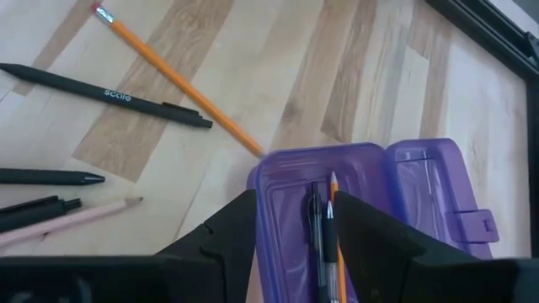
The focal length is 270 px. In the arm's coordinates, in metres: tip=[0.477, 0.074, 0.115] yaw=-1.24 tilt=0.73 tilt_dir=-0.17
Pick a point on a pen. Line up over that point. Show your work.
Pen: pixel (330, 245)
Going straight down, the gripper lands at: (220, 213)
Offset right in the image ≈ 0.099 m
Offset up in the image ≈ -0.027 m
Image right, in the arm's axes = (cos(yaw), sin(yaw)) = (cos(-1.24), sin(-1.24)) = (0.325, -0.946)
Image up, in the arm's axes = (-sin(yaw), cos(yaw)) = (0.946, 0.325)
Move = offset right * image right + offset up * image up = 0.099 * (0.325, -0.946) + (-0.027) * (0.946, 0.325) = (0.007, -0.102) m
Goal = tip + move = (0.477, 0.074) + (0.007, -0.102) = (0.484, -0.028) m
Length of the move = sqrt(0.007^2 + (-0.102)^2) = 0.102 m
Lined up already (within 0.02 m)? 0.102 >= 0.02, so no
